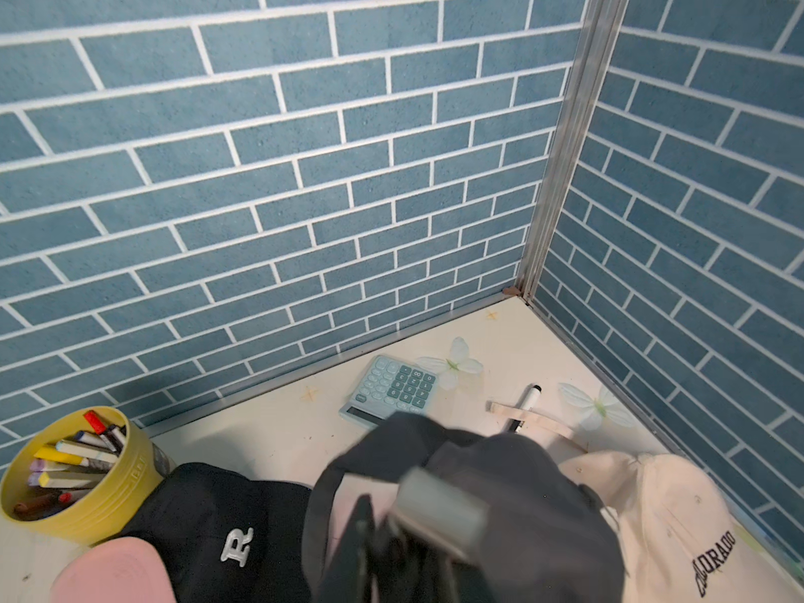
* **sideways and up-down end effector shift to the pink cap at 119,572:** 0.285 m to the left / 0.290 m down.
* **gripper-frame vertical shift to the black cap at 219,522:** 0.277 m down.
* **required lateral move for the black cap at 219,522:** Left.
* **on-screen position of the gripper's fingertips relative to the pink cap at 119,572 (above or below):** Above.
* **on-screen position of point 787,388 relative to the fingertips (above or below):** Above.
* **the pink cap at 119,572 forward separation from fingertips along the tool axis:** 0.135 m.
